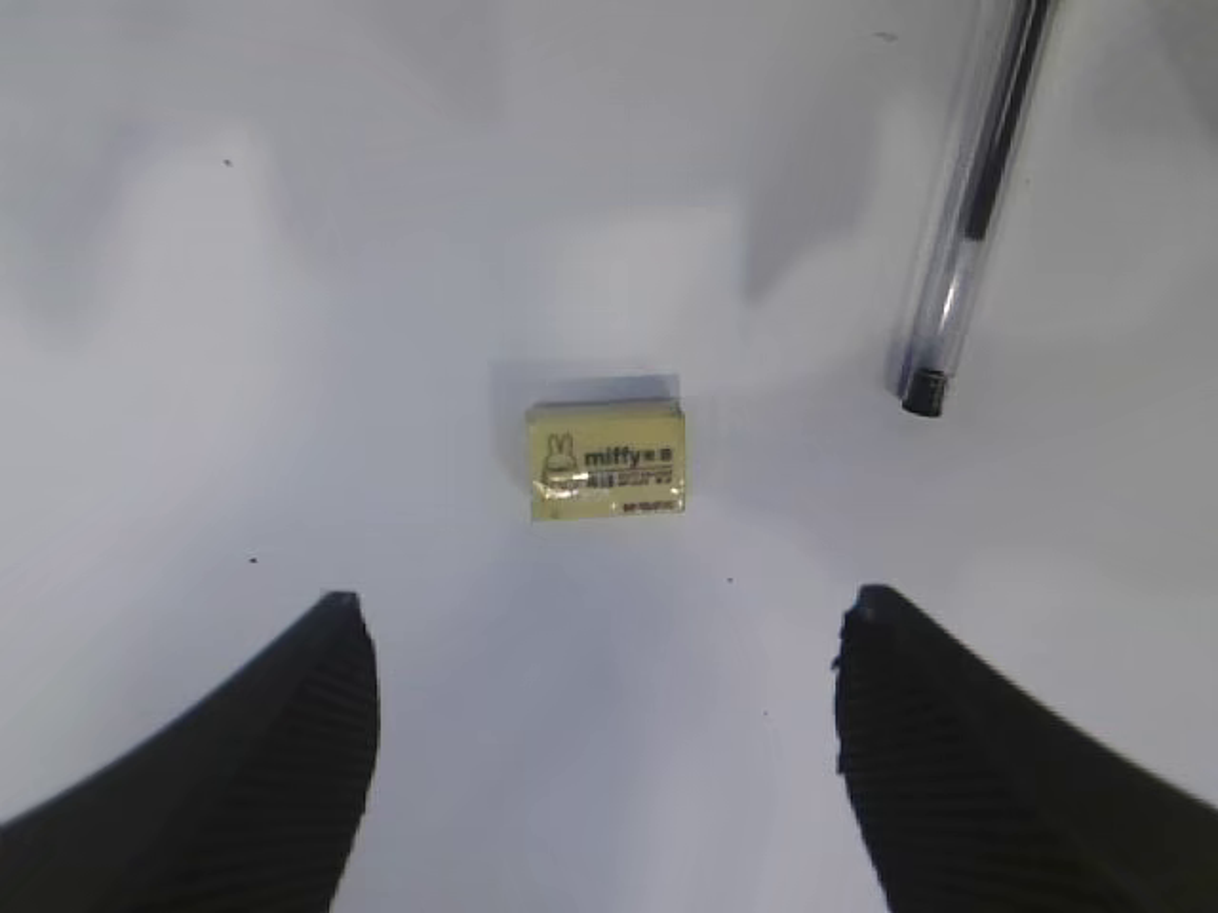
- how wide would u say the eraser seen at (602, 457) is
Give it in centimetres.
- ~3 cm
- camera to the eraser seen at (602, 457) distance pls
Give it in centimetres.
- ~18 cm
